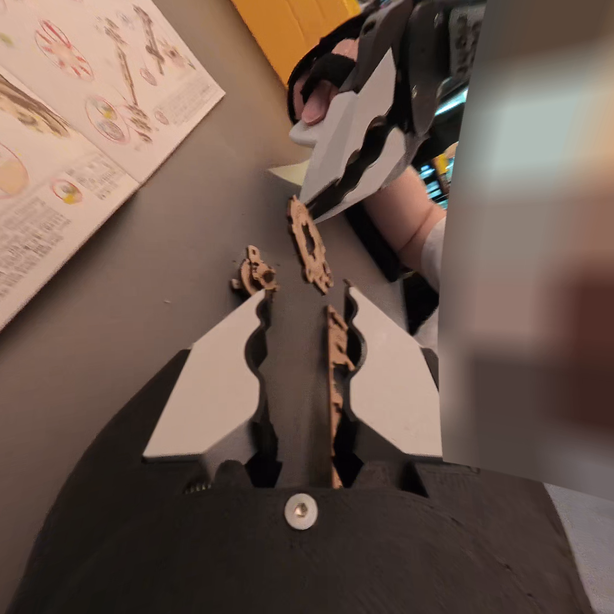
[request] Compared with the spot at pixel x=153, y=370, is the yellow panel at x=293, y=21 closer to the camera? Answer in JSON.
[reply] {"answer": false}
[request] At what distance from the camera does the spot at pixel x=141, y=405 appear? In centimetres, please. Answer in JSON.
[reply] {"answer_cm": 7.4}
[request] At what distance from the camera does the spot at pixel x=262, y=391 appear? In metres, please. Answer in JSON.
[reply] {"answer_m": 0.078}
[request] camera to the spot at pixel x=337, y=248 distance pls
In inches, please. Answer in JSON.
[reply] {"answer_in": 13.3}
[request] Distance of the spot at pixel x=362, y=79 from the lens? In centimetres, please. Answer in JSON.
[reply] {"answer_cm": 15.6}
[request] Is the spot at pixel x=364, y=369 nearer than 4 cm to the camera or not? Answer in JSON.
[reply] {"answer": false}
